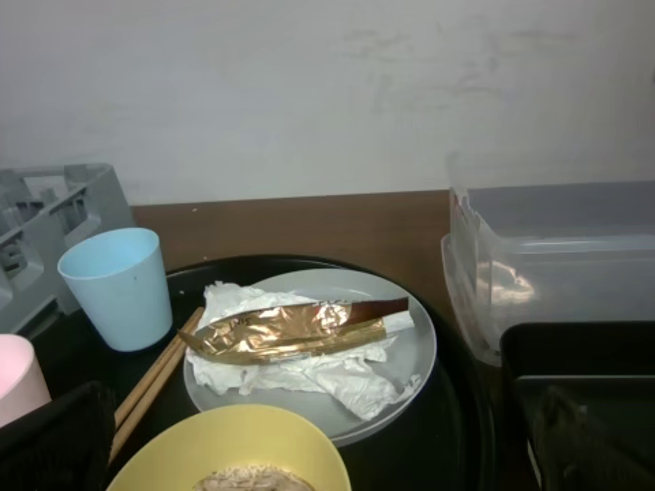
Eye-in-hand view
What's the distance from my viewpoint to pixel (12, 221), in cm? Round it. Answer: Roughly 54 cm.
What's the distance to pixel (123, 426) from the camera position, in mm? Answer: Depth: 299 mm.
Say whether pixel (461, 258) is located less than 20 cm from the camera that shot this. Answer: no
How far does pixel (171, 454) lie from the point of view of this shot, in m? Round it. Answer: The camera is 0.23 m from pixel (171, 454).
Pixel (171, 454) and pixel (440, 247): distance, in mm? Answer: Close to 338 mm.
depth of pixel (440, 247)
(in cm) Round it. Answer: 48 cm from the camera.
